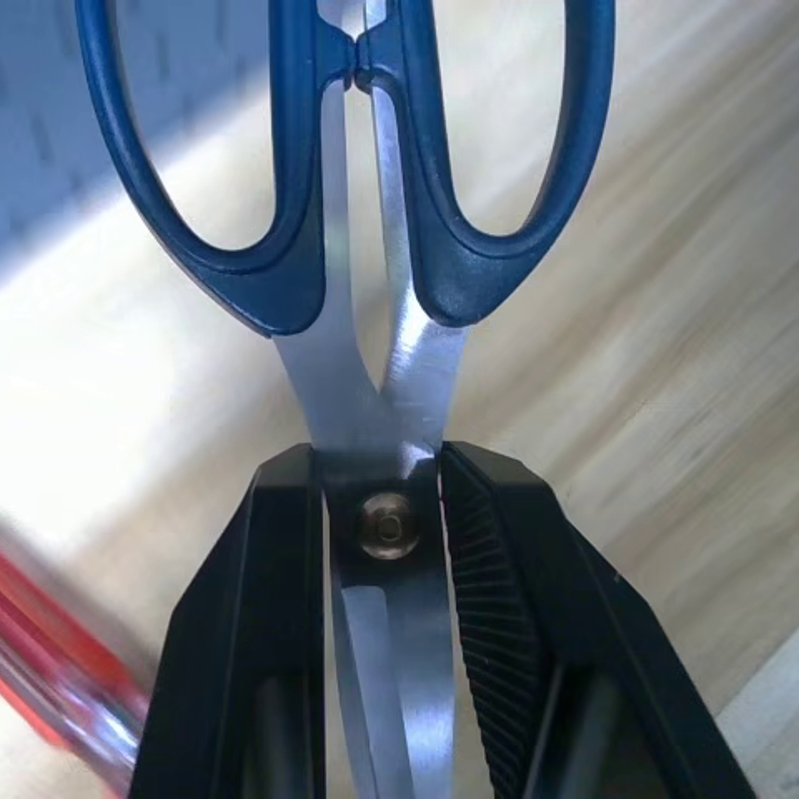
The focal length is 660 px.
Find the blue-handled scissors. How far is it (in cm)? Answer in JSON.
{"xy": [375, 436], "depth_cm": 9.2}
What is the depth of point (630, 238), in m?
0.207
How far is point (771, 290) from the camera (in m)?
0.193
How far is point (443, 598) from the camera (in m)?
0.095
